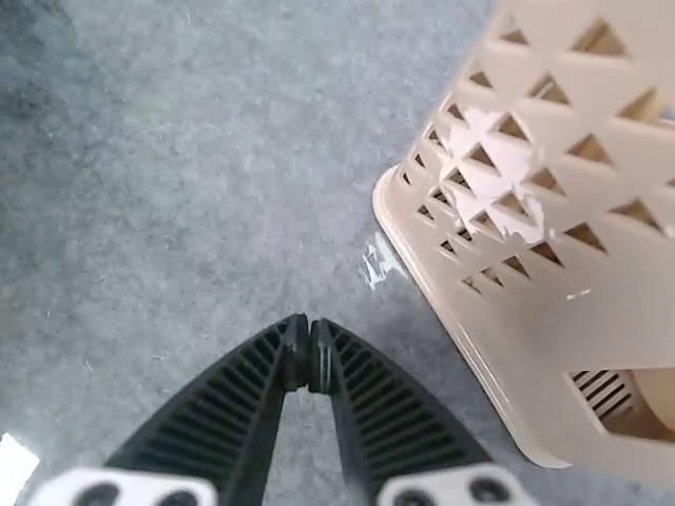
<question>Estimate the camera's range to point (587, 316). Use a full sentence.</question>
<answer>Point (587, 316) lies at roughly 12.3 cm from the camera.</answer>
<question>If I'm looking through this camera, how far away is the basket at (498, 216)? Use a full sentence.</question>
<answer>Relative to the camera, the basket at (498, 216) sits at a depth of 13.6 cm.</answer>
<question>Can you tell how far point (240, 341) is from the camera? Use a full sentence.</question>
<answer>The distance from the camera to point (240, 341) comes out to 18.6 cm.</answer>
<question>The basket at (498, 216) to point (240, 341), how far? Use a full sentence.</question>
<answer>The actual distance between the basket at (498, 216) and point (240, 341) is close to 10.8 cm.</answer>
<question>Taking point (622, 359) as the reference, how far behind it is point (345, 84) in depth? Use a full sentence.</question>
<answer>Compared with point (622, 359), point (345, 84) is farther from the lens by 10.9 cm.</answer>
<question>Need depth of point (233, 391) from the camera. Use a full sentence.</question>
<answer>Point (233, 391) has a depth from the camera of 9.9 cm.</answer>
